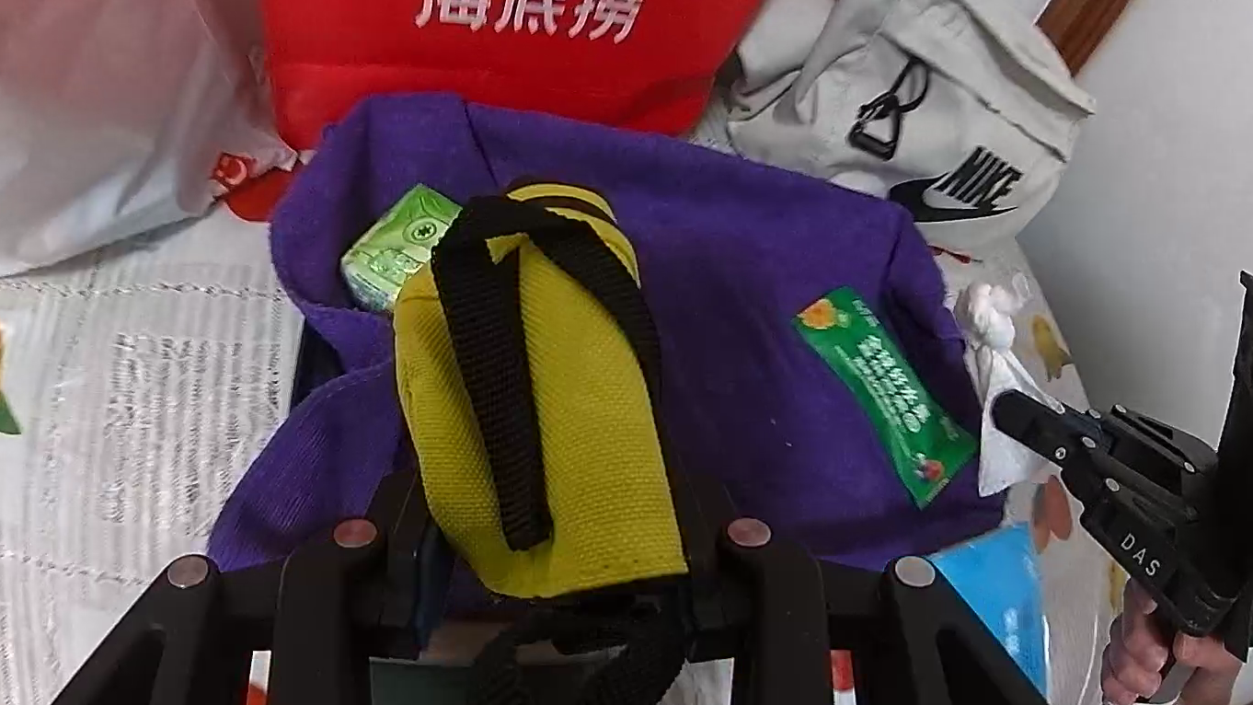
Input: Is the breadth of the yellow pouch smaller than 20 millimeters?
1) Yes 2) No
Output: 2
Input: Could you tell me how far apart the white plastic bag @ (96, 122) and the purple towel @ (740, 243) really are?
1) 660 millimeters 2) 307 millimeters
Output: 2
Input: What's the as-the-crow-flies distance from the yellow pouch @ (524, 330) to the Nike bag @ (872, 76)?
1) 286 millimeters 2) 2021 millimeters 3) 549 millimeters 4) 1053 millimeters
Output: 1
